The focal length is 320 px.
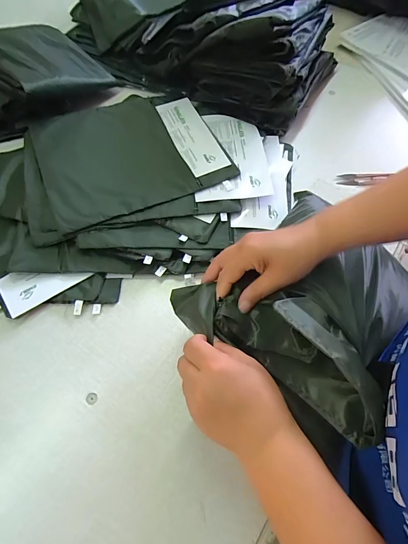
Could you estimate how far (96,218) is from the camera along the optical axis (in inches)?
18.71

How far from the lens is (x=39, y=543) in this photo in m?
0.334

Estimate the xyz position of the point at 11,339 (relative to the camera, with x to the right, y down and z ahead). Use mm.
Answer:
(-255, 90, 423)

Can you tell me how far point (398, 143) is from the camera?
670mm

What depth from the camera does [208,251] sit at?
1.532ft

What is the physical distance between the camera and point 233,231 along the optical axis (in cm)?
48.4

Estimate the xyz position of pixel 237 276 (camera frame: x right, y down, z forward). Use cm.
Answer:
(3.6, 0.5, 34.0)

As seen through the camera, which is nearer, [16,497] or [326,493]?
[326,493]

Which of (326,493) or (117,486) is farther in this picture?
(117,486)

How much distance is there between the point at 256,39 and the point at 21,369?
1.959 ft

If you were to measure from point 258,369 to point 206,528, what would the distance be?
0.198m

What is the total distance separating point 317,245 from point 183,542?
1.109ft

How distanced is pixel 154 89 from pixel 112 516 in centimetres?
70.8

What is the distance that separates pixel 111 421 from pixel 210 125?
49.9cm

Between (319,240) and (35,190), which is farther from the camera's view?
(35,190)

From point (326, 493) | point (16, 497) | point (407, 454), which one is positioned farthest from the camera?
point (16, 497)

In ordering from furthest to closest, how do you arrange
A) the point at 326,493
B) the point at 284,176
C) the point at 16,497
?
1. the point at 284,176
2. the point at 16,497
3. the point at 326,493

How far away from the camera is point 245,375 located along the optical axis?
27.1cm

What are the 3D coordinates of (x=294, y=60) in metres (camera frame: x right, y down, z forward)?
(0.159, -0.369, 0.558)

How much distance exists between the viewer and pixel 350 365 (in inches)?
10.33

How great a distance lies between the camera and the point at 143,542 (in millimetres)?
334

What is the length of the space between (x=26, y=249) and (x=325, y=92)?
66.8 centimetres

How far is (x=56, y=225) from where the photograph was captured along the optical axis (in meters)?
0.474
